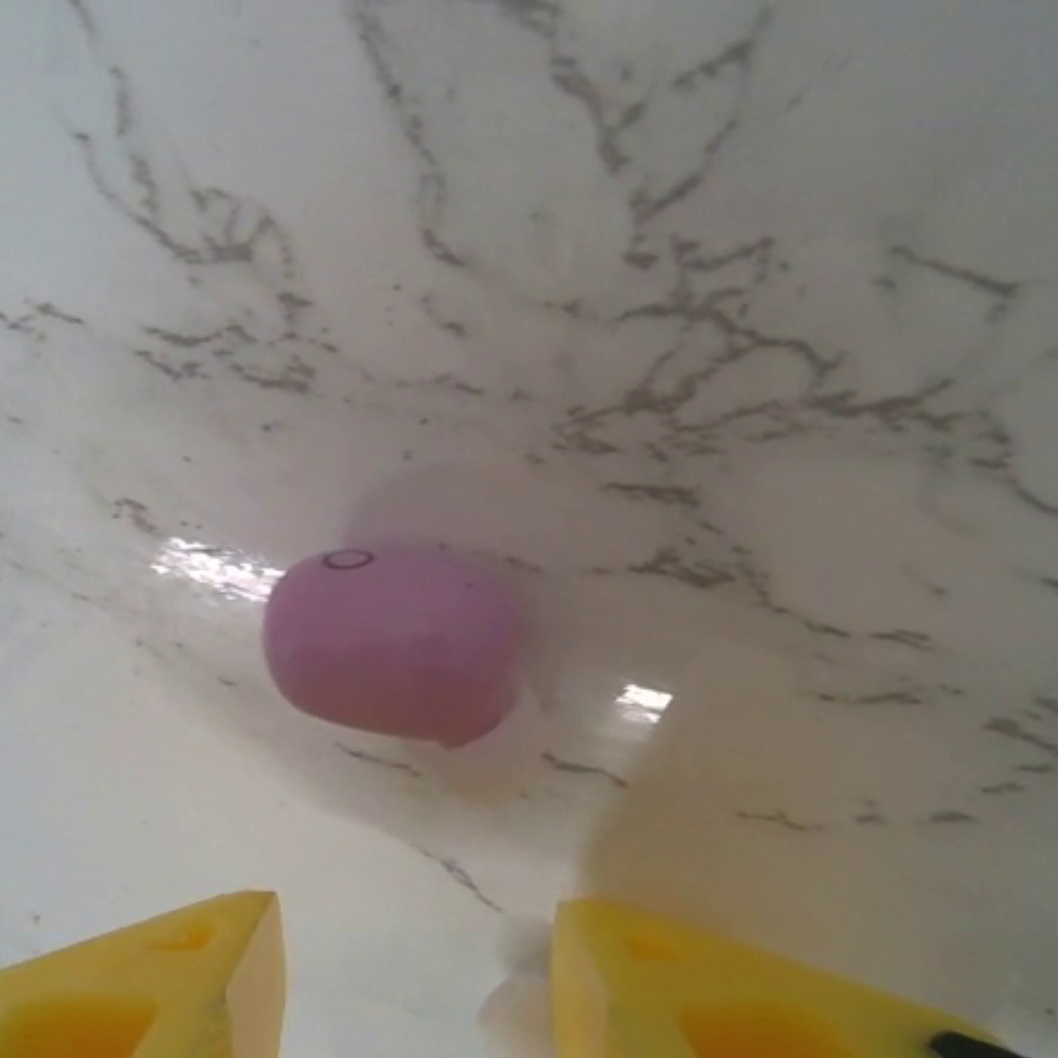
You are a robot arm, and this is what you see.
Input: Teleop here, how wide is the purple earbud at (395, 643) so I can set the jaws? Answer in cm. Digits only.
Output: 2.1
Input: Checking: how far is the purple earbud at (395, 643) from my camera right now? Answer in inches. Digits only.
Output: 2.8
